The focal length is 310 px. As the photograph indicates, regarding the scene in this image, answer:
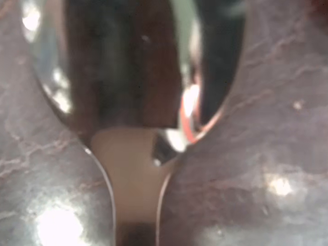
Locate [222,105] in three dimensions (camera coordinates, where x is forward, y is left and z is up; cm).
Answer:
(7.0, -1.3, 0.4)

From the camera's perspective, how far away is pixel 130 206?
0.078 meters

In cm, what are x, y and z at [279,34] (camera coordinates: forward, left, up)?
(7.2, -2.5, 1.9)

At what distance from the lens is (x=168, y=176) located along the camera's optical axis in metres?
0.077

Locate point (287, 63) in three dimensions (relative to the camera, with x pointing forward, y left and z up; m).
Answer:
(0.074, -0.028, 0.013)

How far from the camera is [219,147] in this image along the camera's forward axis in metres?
0.080

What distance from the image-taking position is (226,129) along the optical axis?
3.09 inches

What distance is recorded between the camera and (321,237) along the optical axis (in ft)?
0.297

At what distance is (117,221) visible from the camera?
8.0 cm

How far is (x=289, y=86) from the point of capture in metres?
0.076

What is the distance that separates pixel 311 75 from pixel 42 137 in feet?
0.219

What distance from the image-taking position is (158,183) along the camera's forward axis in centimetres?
7.6

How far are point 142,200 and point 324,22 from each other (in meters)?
0.057

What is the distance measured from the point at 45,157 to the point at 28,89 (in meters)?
0.017

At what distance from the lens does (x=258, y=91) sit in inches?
2.99

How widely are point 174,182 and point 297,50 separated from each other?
0.136 ft

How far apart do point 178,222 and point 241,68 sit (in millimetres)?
42
